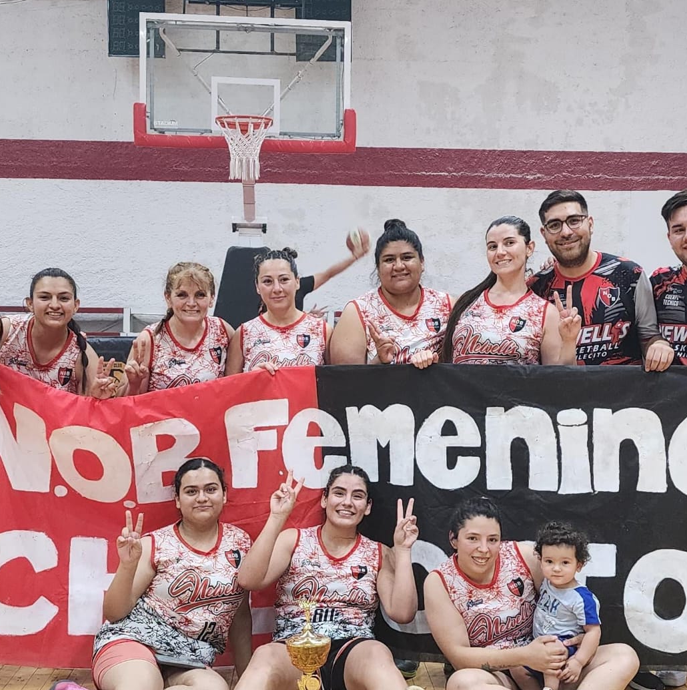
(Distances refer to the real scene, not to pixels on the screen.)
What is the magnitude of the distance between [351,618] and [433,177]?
10177 mm

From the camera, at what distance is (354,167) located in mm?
13340

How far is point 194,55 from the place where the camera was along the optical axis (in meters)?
12.8

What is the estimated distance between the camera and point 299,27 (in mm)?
12486

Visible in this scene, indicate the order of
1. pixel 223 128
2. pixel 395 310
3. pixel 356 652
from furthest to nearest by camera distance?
pixel 223 128
pixel 395 310
pixel 356 652

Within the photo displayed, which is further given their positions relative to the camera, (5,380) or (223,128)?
(223,128)

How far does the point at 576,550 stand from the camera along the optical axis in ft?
12.7

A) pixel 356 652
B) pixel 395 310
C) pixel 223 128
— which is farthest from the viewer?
pixel 223 128

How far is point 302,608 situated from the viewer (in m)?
3.84

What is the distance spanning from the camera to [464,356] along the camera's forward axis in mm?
4476

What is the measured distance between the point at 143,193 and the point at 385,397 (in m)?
9.48

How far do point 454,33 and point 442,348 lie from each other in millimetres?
9983

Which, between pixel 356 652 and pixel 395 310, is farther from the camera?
pixel 395 310

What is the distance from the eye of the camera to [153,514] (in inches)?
170

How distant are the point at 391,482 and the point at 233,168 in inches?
314

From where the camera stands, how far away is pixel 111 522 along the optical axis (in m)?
4.29

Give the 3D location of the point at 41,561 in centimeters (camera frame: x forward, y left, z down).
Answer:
(423, 136, 97)

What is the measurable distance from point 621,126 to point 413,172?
2938 millimetres

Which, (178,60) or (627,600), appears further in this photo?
(178,60)

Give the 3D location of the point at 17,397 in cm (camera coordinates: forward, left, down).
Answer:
(432, 148, 24)

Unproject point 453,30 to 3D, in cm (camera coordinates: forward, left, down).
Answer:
(1349, -148, -425)

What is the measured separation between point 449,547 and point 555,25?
10.9 meters

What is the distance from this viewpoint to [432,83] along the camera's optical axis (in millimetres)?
13456
